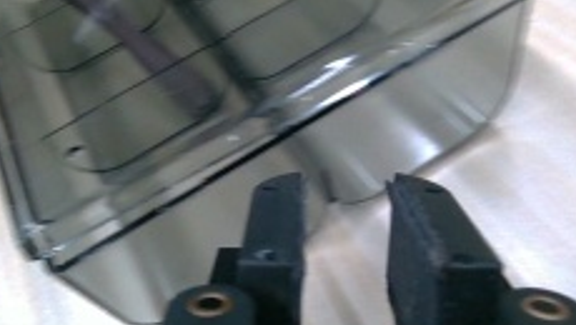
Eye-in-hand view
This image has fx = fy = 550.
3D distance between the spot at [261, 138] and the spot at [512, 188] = 7.3 cm
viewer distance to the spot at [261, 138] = 11.9 cm
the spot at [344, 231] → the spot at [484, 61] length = 5.7 cm
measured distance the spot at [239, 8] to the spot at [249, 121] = 10.9 cm
